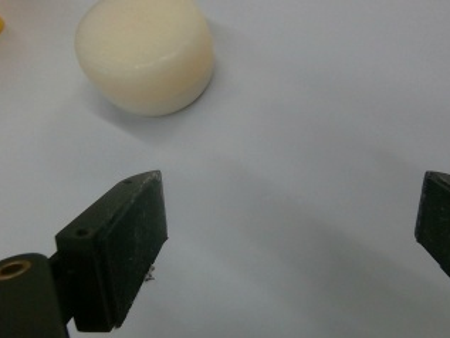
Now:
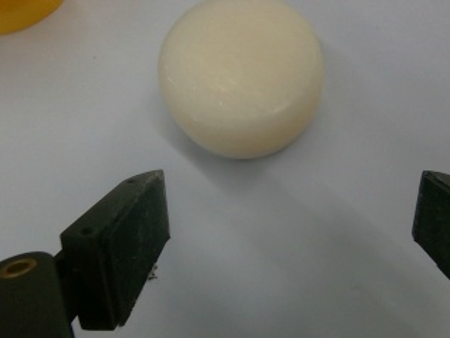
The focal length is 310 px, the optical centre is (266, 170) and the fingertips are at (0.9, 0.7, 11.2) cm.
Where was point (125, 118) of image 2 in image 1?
[62, 107]
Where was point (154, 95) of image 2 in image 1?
[84, 86]
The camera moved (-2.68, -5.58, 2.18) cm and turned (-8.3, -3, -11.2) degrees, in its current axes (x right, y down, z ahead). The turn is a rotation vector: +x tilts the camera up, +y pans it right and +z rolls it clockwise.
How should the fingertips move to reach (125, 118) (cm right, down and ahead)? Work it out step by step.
Match in image 1: (62, 107)
Lens distortion: small
With the camera's turn undone = (62, 107) rotated by (8.3, 3, 11.2) degrees = (96, 23)
Parallax in y = 23 - 118 = -95 px
Pixels from centre = 23 - 170 = -147 px
Depth = (focal length * move down - pixels from centre * move ahead) / parallax = (310 * (-5.58) - (-147) * 2.18) / (-95) = (-1729.8 - (-320.46)) / (-95) = -1409.34 / (-95) = 14.8 cm
Right of the camera = (x - centre x) * depth / focal length = (125 - 266) * 14.8 / 310 = -6.7 cm
Down from the camera = (y - centre y) * depth / focal length = (118 - 170) * 14.8 / 310 = -2.5 cm
From the fingertips = (right, down, depth) - fingertips = (-6.7, -2.5, 14.8) - (0.9, 0.7, 11.2) = (-7.6, -3.2, 3.6) cm
Between the fingers? no
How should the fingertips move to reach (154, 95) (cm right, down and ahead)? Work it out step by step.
Match in image 1: (84, 86)
Lens distortion: small
With the camera's turn undone = (84, 86) rotated by (8.3, 3, 11.2) degrees = (120, 5)
Parallax in y = 5 - 95 = -90 px
Pixels from centre = 5 - 170 = -165 px
Depth = (focal length * move down - pixels from centre * move ahead) / parallax = (310 * (-5.58) - (-165) * 2.18) / (-90) = (-1729.8 - (-359.7)) / (-90) = -1370.1 / (-90) = 15.2 cm
Right of the camera = (x - centre x) * depth / focal length = (154 - 266) * 15.2 / 310 = -5.5 cm
Down from the camera = (y - centre y) * depth / focal length = (95 - 170) * 15.2 / 310 = -3.7 cm
From the fingertips = (right, down, depth) - fingertips = (-5.5, -3.7, 15.2) - (0.9, 0.7, 11.2) = (-6.4, -4.4, 4.0) cm
Between the fingers? no
